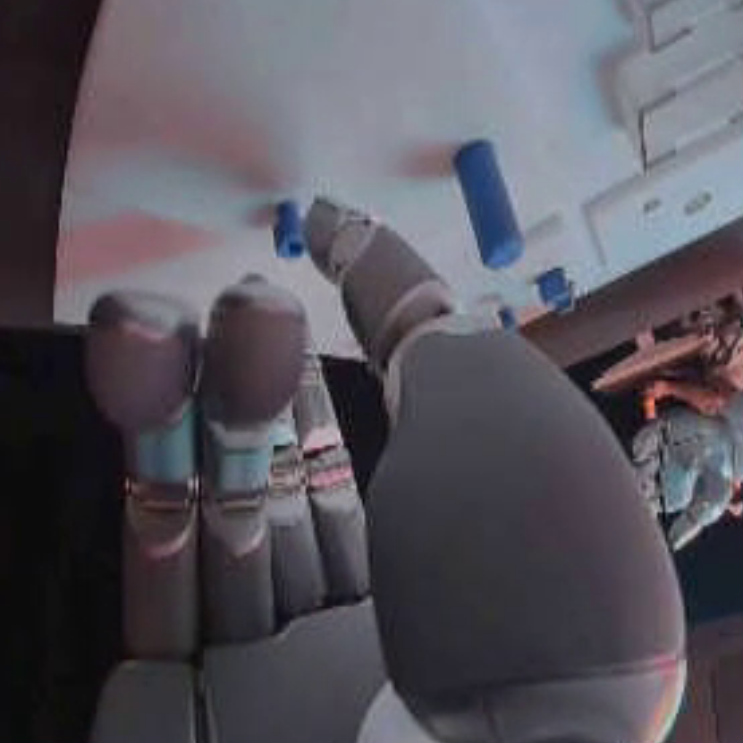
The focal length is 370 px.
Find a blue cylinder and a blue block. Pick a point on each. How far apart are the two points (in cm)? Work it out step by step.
Blue cylinder: pixel (489, 202), depth ~ 11.7 cm
Blue block: pixel (288, 232), depth ~ 12.8 cm
Offset in the image plane ~ 7.2 cm
Depth offset = 12.8 - 11.7 = 1.1 cm
Distance = sqrt(offset in the image plane**2 + depth offset**2) = sqrt(7.2**2 + 1.1**2) = 7.3 cm
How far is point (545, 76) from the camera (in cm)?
10.6
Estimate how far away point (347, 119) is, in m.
0.108
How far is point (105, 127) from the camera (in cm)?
7.7
